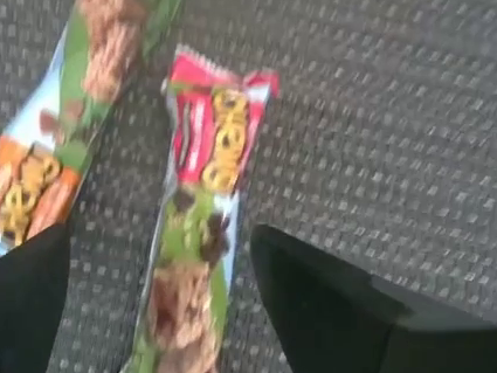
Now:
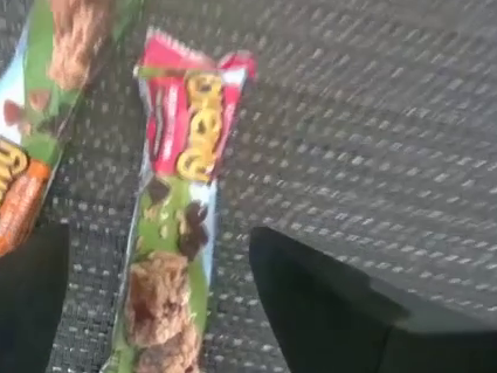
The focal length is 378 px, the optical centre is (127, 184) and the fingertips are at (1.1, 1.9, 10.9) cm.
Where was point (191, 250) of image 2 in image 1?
[213, 259]
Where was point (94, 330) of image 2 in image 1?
[115, 332]
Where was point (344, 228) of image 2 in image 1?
[362, 242]
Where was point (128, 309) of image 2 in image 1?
[150, 313]
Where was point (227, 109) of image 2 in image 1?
[251, 125]
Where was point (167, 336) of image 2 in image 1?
[188, 340]
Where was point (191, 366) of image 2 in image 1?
[209, 371]
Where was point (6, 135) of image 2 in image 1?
[41, 142]
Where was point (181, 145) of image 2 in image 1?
[206, 157]
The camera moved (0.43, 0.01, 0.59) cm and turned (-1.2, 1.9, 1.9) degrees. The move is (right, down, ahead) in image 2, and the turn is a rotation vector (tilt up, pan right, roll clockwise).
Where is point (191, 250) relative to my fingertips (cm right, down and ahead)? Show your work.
Match in image 1: (213, 259)
Lens distortion: small
Corrected for the turn = (213, 259) rotated by (1.2, -1.9, -1.9) degrees = (202, 248)
Shift in x = 202 − 191 = 11 px
Pixels from centre = 202 − 127 = 75 px
Depth = (focal length × move right − pixels from centre × move ahead) / shift = (378 × 0.43 − 75 × 0.59) / 11 = (162.54 − 44.25) / 11 = 118.29 / 11 = 10.8 cm
Right of the camera = (x − centre x) × depth / focal length = (191 − 127) × 10.8 / 378 = 1.8 cm
Down from the camera = (y − centre y) × depth / focal length = (250 − 184) × 10.8 / 378 = 1.9 cm
Offset = (right, down, depth) − fingertips = (1.8, 1.9, 10.8) − (1.1, 1.9, 10.9) = (0.7, 0.0, -0.1) cm
Would closing now pinch that exact spot? yes
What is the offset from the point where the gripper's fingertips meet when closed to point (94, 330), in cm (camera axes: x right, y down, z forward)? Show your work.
Match in image 1: (115, 332)
Lens distortion: small
Corrected for the turn = (115, 332) rotated by (1.2, -1.9, -1.9) degrees = (107, 324)
Shift in x = 107 − 94 = 13 px
Pixels from centre = 107 − 127 = -20 px
Depth = (focal length × move right − pixels from centre × move ahead) / shift = (378 × 0.43 − (-20) × 0.59) / 13 = (162.54 − (-11.8)) / 13 = 174.34 / 13 = 13.4 cm
Right of the camera = (x − centre x) × depth / focal length = (94 − 127) × 13.4 / 378 = -1.2 cm
Down from the camera = (y − centre y) × depth / focal length = (330 − 184) × 13.4 / 378 = 5.2 cm
Offset = (right, down, depth) − fingertips = (-1.2, 5.2, 13.4) − (1.1, 1.9, 10.9) = (-2.3, 3.3, 2.5) cm
Would closing now pinch that exact spot? no
